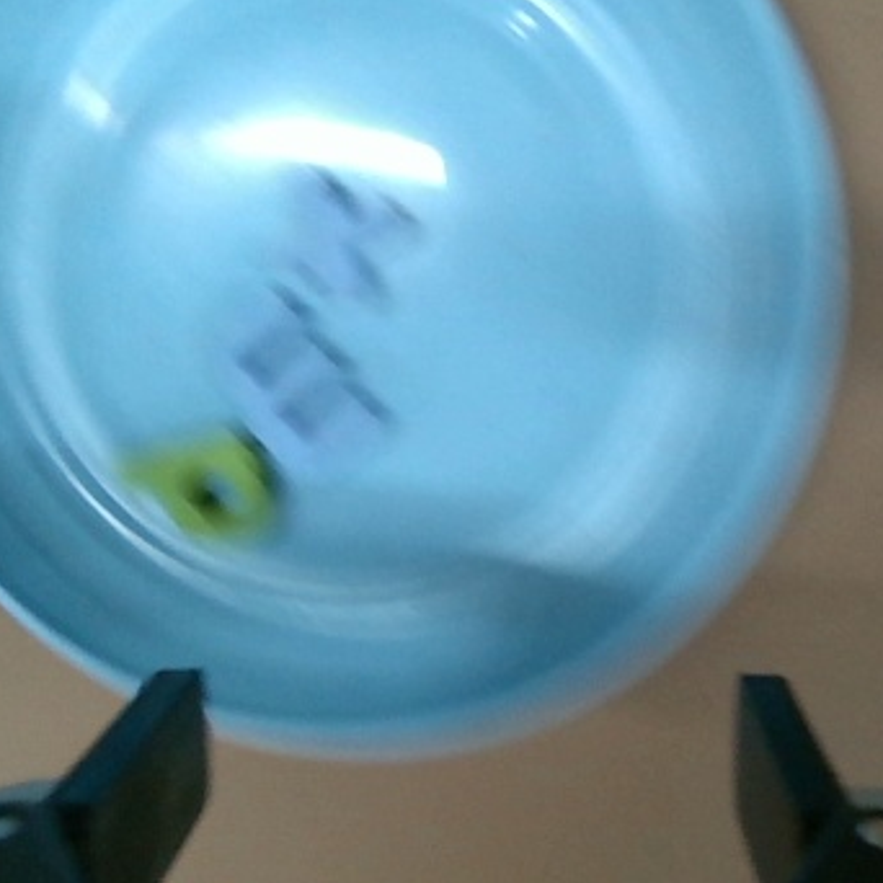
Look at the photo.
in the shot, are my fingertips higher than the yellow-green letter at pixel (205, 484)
No

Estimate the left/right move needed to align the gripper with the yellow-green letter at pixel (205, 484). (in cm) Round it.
Left by 6cm

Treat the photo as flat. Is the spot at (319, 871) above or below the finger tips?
Below

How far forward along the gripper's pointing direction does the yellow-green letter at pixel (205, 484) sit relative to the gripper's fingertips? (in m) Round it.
About 0.06m

